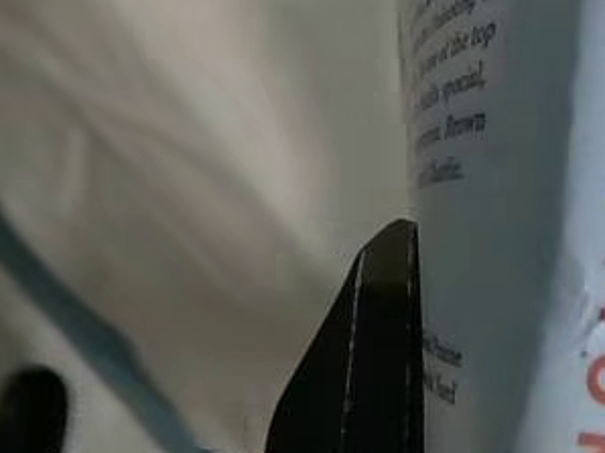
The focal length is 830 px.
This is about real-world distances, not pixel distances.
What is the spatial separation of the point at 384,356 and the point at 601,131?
0.093 ft

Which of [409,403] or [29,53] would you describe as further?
[29,53]

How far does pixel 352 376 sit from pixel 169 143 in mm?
350

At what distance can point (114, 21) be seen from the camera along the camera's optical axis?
389mm

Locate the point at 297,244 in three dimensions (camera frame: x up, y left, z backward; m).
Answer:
(-0.009, 0.002, -0.430)

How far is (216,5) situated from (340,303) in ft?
1.16

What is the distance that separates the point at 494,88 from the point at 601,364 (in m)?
0.02

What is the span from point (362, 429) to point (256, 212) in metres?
0.35

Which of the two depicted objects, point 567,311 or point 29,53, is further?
point 29,53

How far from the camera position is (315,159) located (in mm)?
435

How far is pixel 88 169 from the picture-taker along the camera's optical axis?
0.46 meters

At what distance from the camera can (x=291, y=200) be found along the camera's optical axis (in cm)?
42.7

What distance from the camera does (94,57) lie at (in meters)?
0.40

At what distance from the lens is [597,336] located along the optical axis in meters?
0.06

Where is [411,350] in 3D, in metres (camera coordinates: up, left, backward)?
(-0.011, -0.010, -0.075)

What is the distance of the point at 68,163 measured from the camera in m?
0.47

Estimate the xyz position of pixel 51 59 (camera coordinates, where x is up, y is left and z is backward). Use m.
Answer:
(0.080, 0.118, -0.409)

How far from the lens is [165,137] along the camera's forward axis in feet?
1.35

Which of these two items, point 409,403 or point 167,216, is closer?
point 409,403

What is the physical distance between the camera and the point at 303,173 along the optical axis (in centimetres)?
43.0

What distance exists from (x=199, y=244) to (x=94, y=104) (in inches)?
3.47
